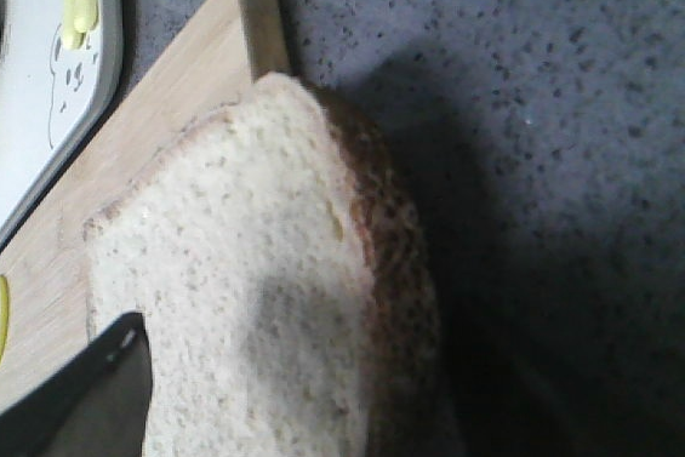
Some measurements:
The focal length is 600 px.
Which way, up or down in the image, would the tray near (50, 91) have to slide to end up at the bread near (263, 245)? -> down
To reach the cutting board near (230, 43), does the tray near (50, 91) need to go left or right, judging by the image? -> right
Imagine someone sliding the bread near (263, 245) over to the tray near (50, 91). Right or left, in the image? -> left
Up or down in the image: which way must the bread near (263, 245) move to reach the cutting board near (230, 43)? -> up
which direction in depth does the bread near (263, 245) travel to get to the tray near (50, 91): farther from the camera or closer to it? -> farther
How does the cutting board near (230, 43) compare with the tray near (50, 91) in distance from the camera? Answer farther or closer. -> closer
